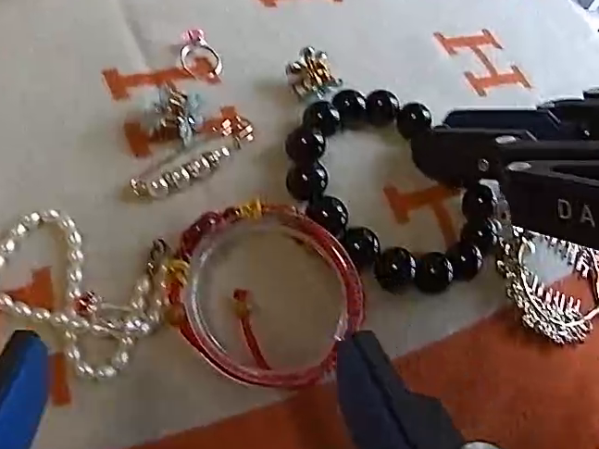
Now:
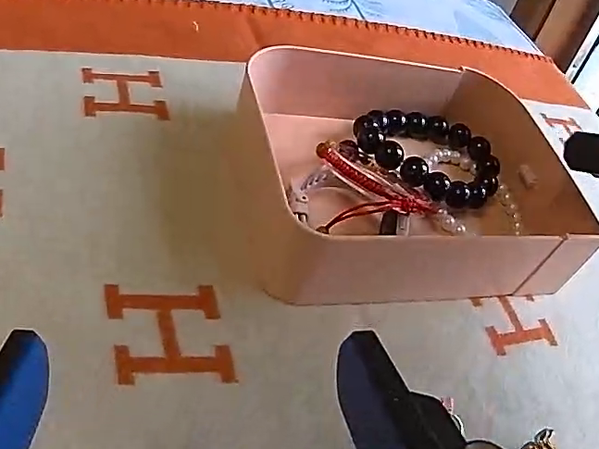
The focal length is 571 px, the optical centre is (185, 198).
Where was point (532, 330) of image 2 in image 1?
out of view
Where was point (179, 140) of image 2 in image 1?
out of view
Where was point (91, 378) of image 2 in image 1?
out of view
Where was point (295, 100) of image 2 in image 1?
out of view
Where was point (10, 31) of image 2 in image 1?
out of view
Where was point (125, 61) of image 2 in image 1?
out of view
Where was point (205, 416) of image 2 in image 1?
out of view
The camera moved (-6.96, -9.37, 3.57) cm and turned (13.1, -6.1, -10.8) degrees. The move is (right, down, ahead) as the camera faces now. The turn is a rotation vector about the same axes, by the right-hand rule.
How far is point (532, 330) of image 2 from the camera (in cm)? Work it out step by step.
In image 1: out of view, so can't triangulate
Depth by eye ≈ 24.6 cm
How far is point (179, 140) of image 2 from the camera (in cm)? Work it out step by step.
In image 1: out of view, so can't triangulate
Depth by eye ≈ 29.6 cm
